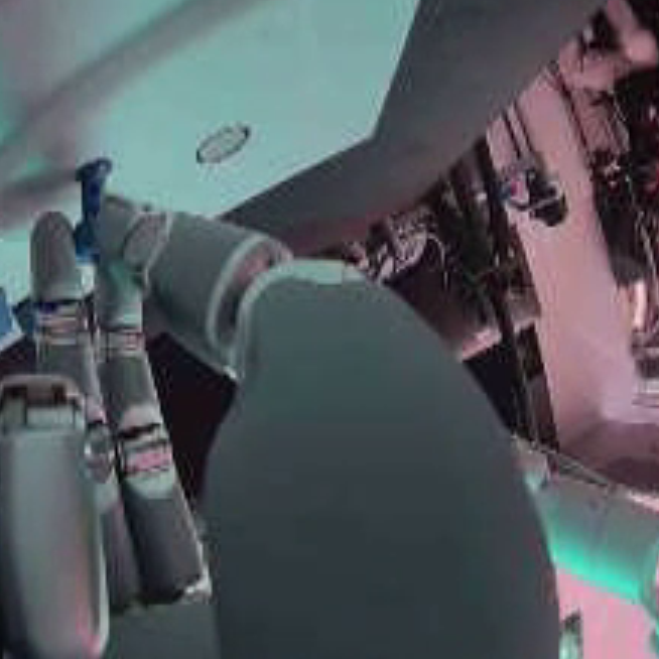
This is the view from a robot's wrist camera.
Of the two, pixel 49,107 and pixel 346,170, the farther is pixel 346,170.
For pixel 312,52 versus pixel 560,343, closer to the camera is pixel 312,52.
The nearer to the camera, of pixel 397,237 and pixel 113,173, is pixel 113,173.
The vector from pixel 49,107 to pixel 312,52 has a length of 9 centimeters.
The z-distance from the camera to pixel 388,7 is 13 centimeters.
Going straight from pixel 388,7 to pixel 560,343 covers 319 centimeters.
